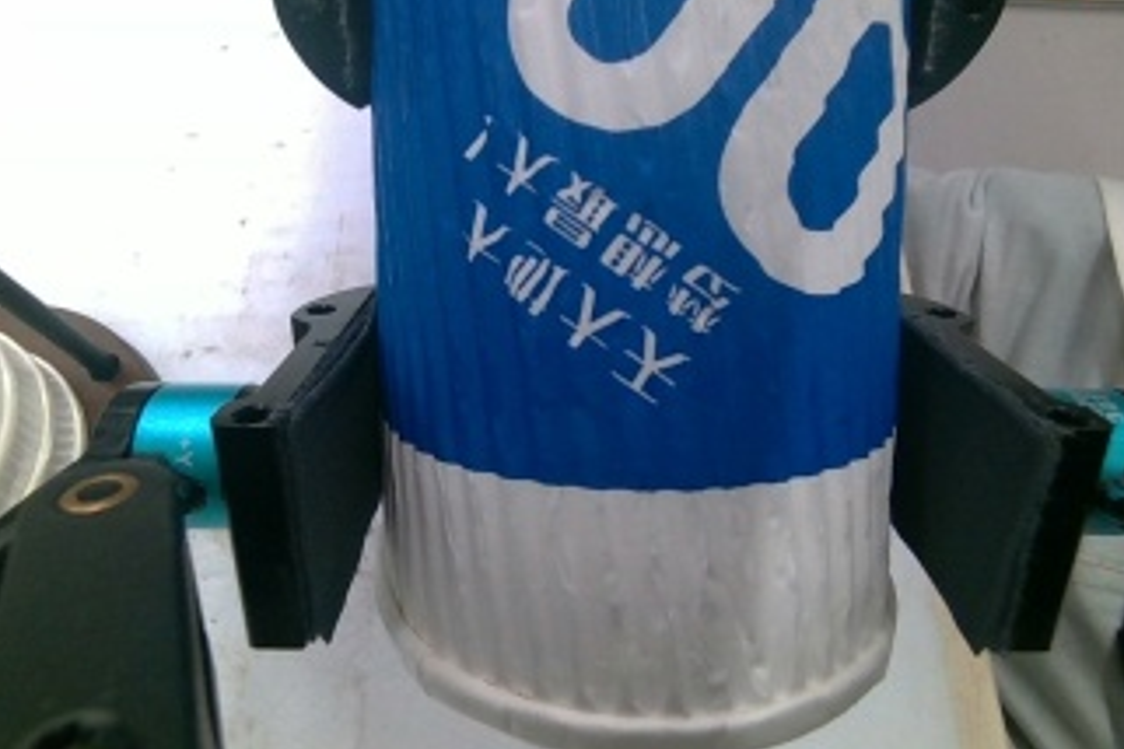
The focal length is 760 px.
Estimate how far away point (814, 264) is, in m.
0.066
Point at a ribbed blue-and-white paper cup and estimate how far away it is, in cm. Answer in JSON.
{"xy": [639, 64], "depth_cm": 6.0}
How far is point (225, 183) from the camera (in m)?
0.255
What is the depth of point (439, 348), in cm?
7.0
